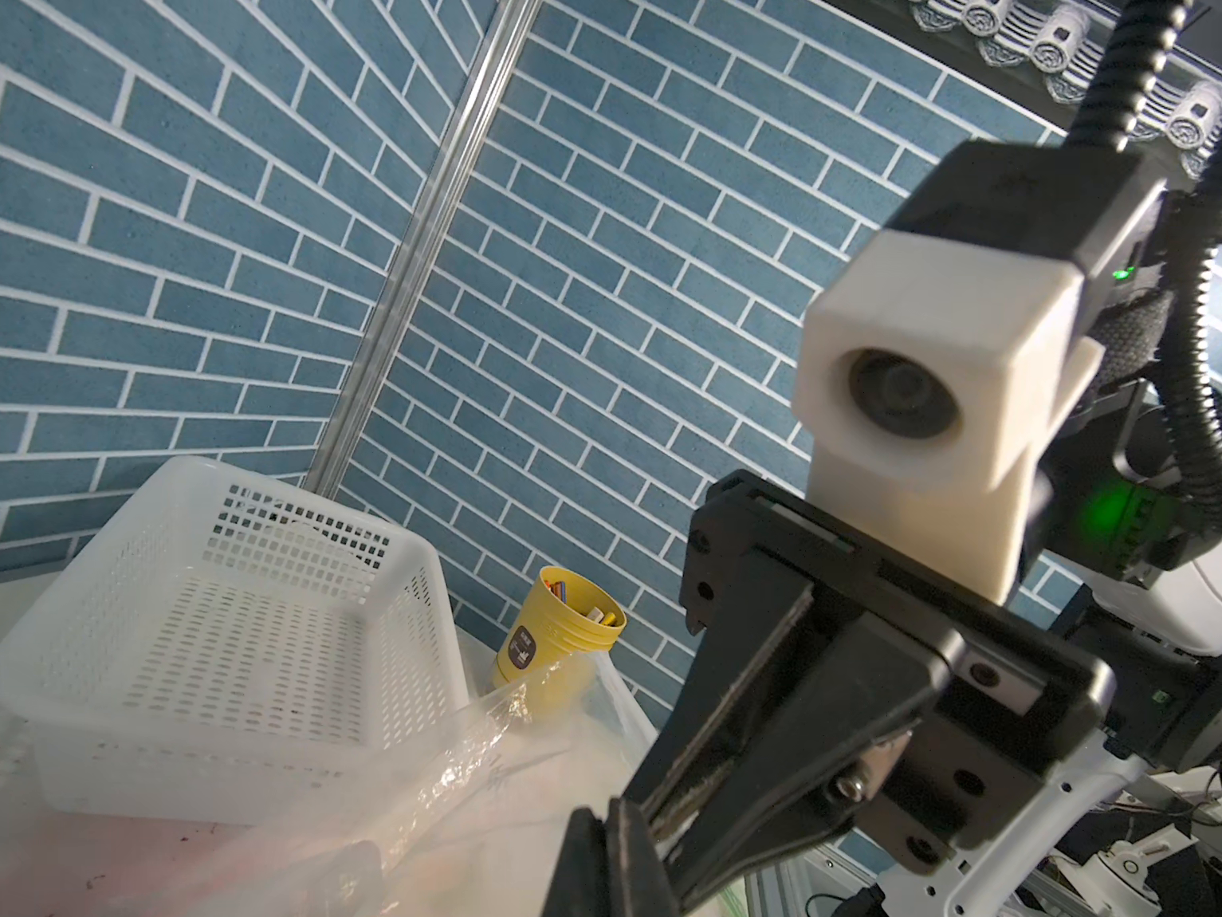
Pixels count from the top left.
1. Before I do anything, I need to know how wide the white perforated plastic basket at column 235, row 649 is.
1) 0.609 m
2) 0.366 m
2
